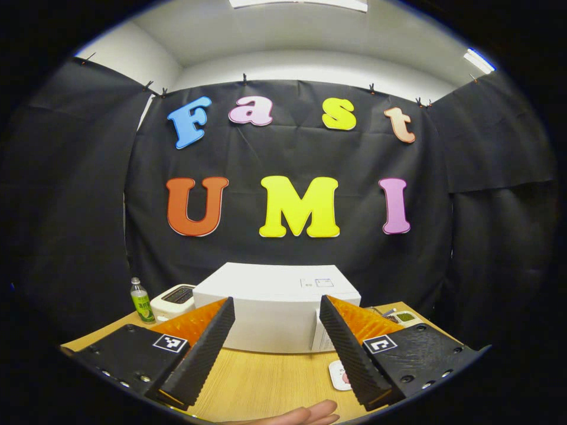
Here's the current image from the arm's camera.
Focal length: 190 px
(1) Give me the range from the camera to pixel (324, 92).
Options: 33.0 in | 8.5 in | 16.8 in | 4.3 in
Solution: 33.0 in
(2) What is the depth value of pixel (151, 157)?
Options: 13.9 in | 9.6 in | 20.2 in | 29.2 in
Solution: 29.2 in
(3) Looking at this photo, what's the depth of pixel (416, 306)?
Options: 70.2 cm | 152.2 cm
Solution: 70.2 cm
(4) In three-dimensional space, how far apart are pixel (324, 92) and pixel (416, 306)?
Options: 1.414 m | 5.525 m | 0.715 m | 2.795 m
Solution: 1.414 m
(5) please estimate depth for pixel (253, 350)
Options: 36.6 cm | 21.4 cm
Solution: 36.6 cm
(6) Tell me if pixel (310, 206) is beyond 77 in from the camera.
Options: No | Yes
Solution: No
